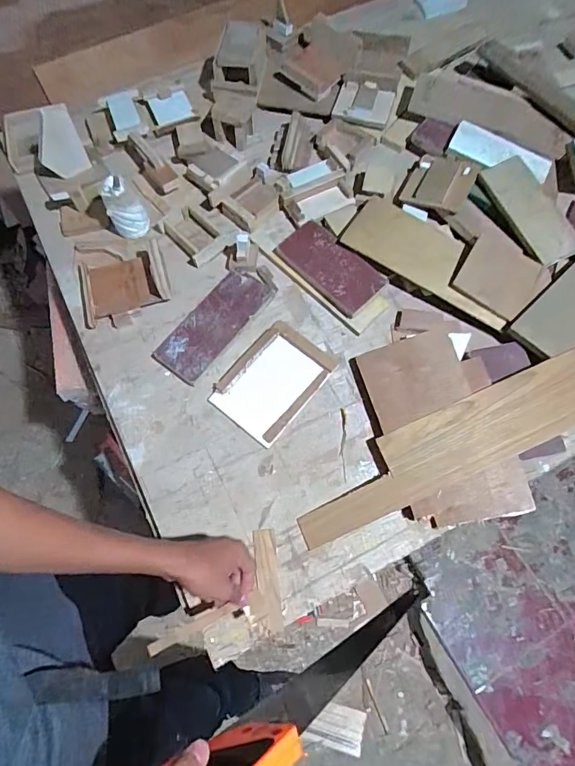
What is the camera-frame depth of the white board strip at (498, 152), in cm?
86.7
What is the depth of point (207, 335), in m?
0.76
